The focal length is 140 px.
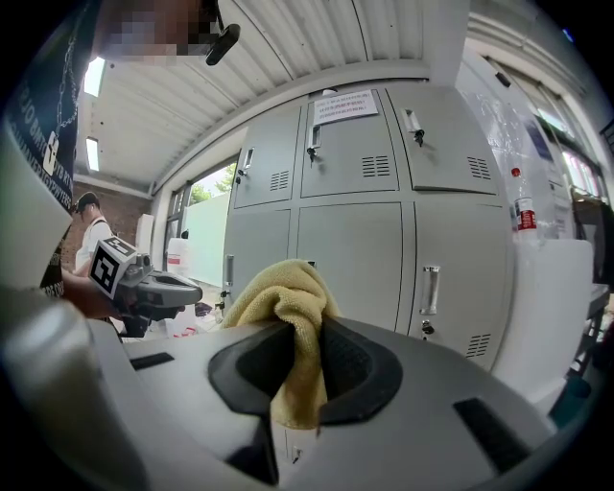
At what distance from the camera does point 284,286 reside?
9.8 cm

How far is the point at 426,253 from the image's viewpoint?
0.269 meters

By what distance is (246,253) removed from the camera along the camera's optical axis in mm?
456

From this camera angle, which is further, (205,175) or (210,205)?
(205,175)

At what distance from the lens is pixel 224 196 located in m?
1.813

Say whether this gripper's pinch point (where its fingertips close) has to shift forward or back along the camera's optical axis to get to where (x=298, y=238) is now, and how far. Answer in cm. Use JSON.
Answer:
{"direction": "forward", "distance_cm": 29.2}

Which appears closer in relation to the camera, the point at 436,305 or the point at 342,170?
the point at 436,305

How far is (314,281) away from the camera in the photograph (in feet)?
0.349

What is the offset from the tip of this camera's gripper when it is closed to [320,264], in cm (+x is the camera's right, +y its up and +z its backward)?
(3.8, -0.1, -26.0)

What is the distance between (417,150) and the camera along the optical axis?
28.4cm

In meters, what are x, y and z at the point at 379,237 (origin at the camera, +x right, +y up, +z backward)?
(0.163, 0.013, -0.316)

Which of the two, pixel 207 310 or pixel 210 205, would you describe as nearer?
pixel 207 310

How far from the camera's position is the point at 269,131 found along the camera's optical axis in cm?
50.5

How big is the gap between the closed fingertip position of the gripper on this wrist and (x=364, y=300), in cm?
26.2

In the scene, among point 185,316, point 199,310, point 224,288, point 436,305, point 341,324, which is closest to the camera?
point 341,324

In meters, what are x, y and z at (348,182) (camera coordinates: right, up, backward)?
(0.105, 0.159, -0.358)

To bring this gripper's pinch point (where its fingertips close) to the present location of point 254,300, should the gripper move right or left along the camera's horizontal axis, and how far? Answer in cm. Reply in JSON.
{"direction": "left", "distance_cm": 3.0}

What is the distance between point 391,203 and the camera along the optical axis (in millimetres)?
310

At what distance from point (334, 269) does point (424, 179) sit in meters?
0.315

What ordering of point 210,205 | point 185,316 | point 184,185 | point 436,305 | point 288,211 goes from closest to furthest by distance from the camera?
1. point 436,305
2. point 288,211
3. point 185,316
4. point 210,205
5. point 184,185

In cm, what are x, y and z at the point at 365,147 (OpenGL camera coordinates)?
(15.7, 26.8, -34.7)

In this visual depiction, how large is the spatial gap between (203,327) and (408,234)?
77.75 inches

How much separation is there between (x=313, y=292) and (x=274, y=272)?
0.032 meters

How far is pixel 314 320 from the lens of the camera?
95mm

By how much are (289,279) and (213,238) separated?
2194mm

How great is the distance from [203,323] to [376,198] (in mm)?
2020

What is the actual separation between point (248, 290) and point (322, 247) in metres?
0.283
